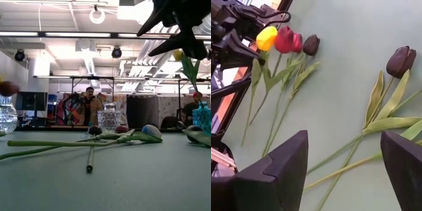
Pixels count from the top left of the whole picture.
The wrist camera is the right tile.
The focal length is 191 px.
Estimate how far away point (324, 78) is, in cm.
39.9
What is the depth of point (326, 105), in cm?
37.8
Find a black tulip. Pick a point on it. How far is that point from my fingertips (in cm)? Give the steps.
Where the fingertips would meet: pixel (349, 137), depth ≈ 10.9 cm
Black tulip: pixel (401, 60), depth ≈ 26.8 cm
Forward = object depth − fingertip depth = 26.8 − 10.9 = 15.9 cm
Right of the fingertips ≈ 8.9 cm
Down from the fingertips ≈ -8.2 cm
Distance = √(forward² + right² + down²) = √(15.9² + 8.9² + (-8.2)²) = 20.0 cm
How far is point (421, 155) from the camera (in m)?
0.07
